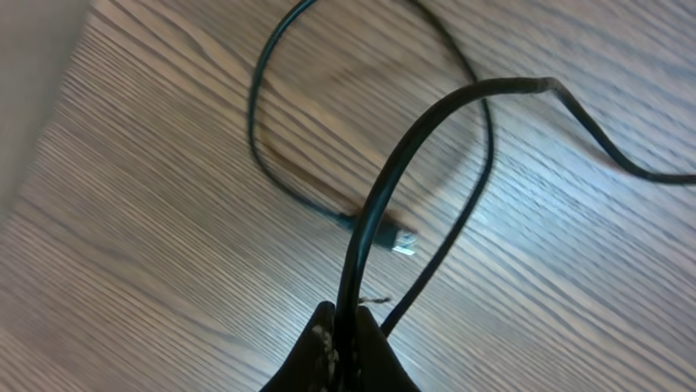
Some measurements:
depth at pixel (x=439, y=170)	20.4 cm
pixel (x=197, y=267) behind pixel (x=333, y=112) (depth)	3.7 cm
pixel (x=253, y=35) depth from viewpoint	20.8 cm
pixel (x=373, y=133) observed depth	20.7 cm
depth to pixel (x=556, y=36)	18.1 cm
